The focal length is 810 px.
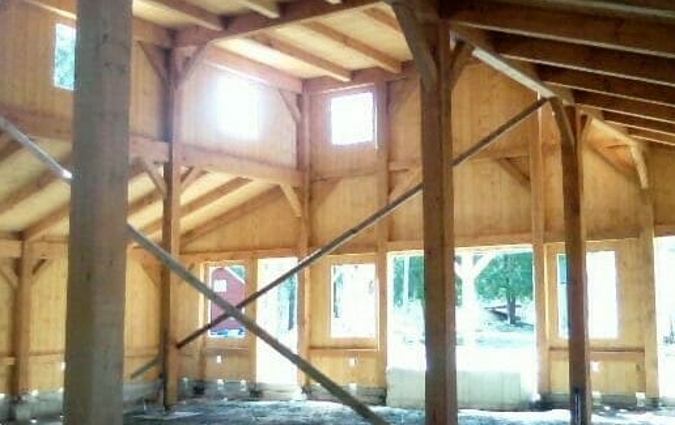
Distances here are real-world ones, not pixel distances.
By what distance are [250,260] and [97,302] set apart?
11.5m

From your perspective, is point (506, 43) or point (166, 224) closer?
point (506, 43)

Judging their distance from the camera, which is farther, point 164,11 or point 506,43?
point 164,11

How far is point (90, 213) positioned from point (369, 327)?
10688 millimetres

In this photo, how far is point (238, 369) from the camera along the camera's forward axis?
14446mm

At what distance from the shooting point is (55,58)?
33.3 feet

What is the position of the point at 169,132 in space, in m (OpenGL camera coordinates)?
(-2.38, 1.13, -11.43)

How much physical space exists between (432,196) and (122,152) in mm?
3492

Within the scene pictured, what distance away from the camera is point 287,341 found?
14.5 meters

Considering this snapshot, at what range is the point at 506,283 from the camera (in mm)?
24886

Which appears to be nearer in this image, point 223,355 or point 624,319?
point 624,319

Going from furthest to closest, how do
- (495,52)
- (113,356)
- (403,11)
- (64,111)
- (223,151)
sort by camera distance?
(223,151) → (64,111) → (495,52) → (403,11) → (113,356)

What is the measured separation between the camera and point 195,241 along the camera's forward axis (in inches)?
601

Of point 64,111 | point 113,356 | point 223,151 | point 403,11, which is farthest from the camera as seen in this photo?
point 223,151

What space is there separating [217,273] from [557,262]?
6479mm

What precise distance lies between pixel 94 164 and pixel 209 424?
767 centimetres

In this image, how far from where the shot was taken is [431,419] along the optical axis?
6130 millimetres

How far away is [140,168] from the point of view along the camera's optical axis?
11.2 meters

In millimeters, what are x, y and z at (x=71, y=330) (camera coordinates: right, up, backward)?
(-1020, -451, -3111)

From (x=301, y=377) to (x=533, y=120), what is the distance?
574 cm

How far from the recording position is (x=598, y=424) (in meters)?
9.56

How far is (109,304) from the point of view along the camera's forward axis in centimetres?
313

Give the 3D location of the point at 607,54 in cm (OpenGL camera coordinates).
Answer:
(233, 137, -691)
